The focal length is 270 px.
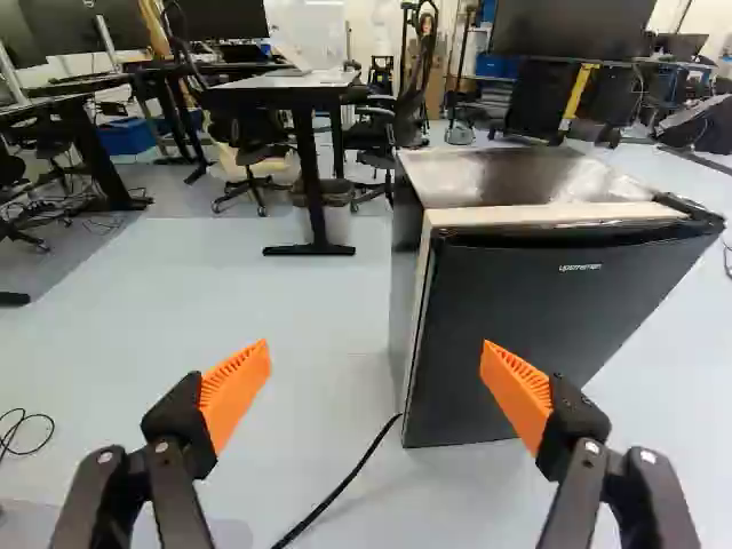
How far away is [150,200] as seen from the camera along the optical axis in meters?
2.258

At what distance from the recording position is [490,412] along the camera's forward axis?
29.45 inches

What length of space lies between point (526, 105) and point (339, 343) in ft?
13.440

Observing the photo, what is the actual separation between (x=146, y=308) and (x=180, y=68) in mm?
1243

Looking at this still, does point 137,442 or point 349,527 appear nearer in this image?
point 349,527

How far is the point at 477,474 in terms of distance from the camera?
2.697ft

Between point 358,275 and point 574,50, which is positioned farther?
point 574,50

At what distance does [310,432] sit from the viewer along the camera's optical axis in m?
0.910

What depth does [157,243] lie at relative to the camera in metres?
1.804

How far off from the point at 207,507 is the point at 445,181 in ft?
3.466

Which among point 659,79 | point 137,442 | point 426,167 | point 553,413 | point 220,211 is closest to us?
point 553,413

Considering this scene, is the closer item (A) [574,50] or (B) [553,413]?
(B) [553,413]

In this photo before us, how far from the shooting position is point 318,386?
1.032 meters

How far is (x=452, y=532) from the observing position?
2.366 feet

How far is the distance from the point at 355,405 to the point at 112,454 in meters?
0.953

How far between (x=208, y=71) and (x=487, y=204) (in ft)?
6.563

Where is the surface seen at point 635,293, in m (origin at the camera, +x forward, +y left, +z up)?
(0.480, -0.460, -0.013)

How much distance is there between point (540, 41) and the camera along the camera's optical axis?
2.888 metres

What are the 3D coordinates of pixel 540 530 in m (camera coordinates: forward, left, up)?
(0.720, -0.440, -0.659)

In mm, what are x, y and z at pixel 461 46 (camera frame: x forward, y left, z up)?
(3467, -1082, 3101)

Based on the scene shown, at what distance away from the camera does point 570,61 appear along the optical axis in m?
2.851

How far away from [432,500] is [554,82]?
4.386 m

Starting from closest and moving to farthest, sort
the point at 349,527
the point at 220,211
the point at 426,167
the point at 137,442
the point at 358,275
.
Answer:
1. the point at 426,167
2. the point at 349,527
3. the point at 137,442
4. the point at 358,275
5. the point at 220,211
